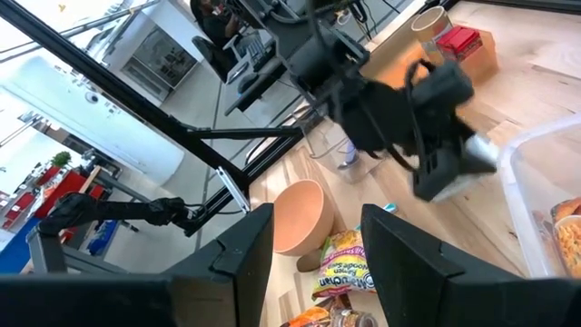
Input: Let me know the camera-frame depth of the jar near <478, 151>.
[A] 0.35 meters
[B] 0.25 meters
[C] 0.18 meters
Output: A
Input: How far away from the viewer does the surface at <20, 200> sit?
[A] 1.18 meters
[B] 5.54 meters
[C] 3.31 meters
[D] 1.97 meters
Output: C
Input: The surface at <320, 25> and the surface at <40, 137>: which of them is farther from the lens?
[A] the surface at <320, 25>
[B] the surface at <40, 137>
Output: B
